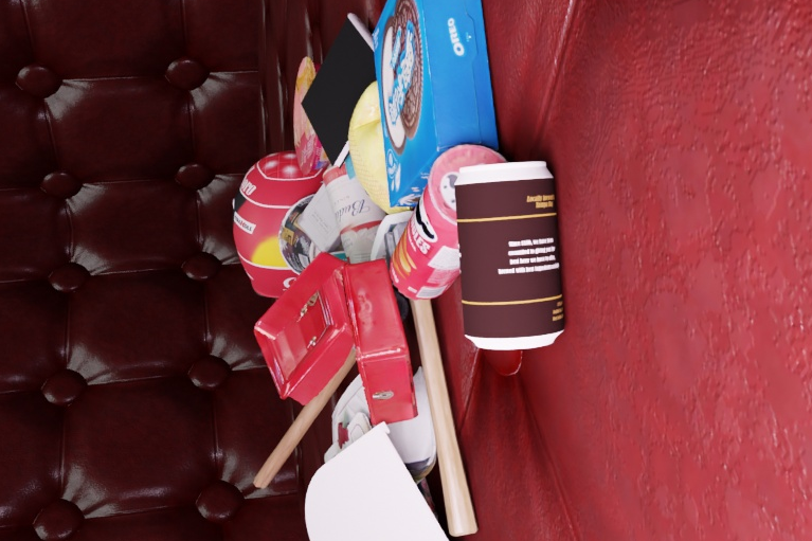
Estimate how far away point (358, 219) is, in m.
1.22
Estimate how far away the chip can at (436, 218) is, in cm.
87.5
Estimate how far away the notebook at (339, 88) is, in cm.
128.1
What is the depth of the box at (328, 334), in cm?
103.3
